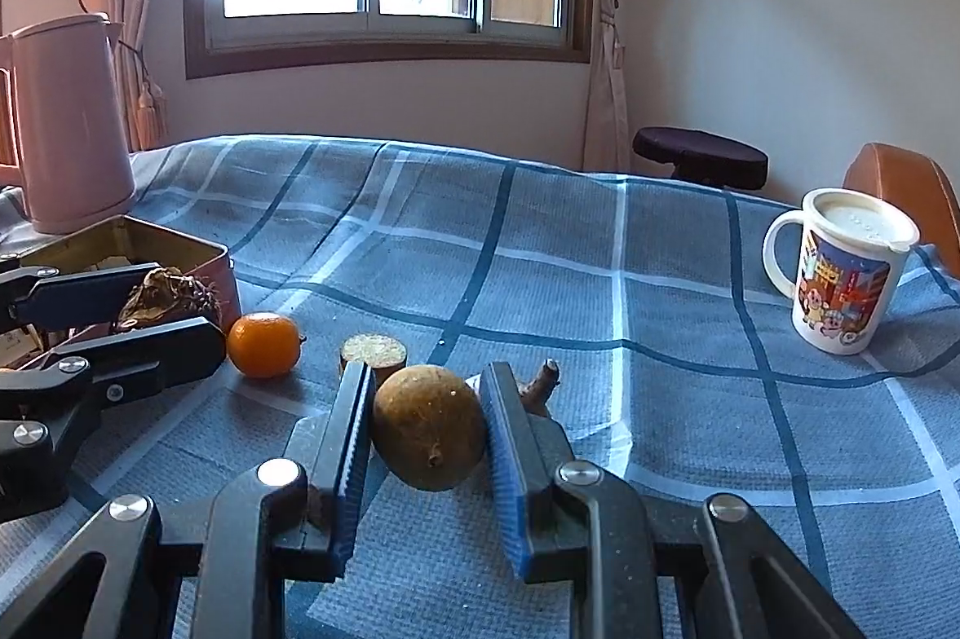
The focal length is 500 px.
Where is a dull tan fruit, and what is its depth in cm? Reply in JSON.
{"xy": [430, 428], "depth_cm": 9.8}
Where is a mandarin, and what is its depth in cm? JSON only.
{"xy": [264, 344], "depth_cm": 24.7}
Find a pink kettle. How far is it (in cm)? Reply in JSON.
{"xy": [50, 126], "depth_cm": 40.4}
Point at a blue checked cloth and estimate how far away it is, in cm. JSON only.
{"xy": [703, 338], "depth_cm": 29.1}
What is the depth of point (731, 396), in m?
0.237
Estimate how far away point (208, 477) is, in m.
0.187
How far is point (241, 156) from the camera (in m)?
0.513
